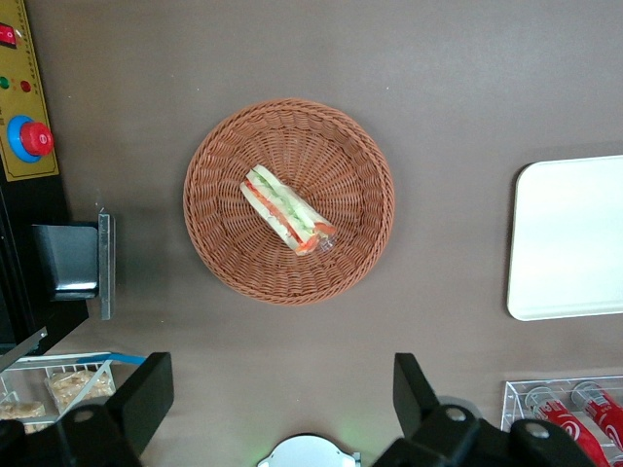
(1) The basket width in cm?
Solution: about 29.4 cm
(2) Which of the sandwich and the basket is at the front, depth-wise?
Solution: the sandwich
(3) The sandwich @ x=287, y=208 from the basket @ x=225, y=244, distance in cm?
Solution: about 14.3 cm
